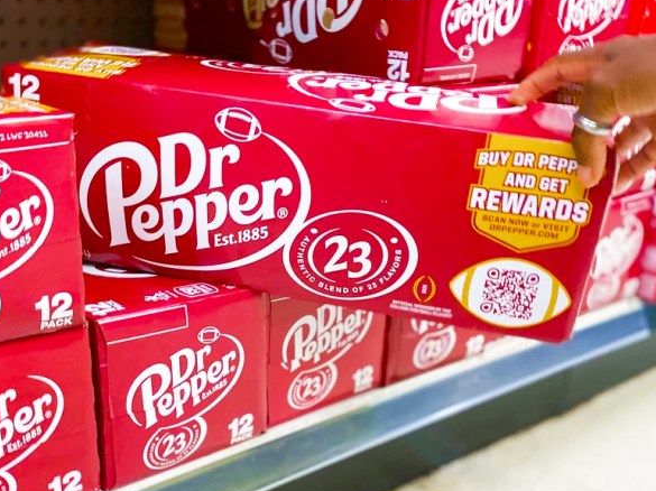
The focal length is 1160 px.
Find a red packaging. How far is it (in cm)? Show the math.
Pixel: (332, 187)
Edges: (5, 75), (592, 241)
Apparent span = sqrt((592 - 5)^2 + (241 - 75)^2) = 610 px
True span ≈ 36.0 cm
Distance from the camera = focal length * true span / apparent span = 1160 * 36.0 / 610 = 68.5 cm
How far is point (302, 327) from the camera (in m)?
0.762
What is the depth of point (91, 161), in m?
0.710
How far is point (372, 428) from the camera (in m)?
0.820
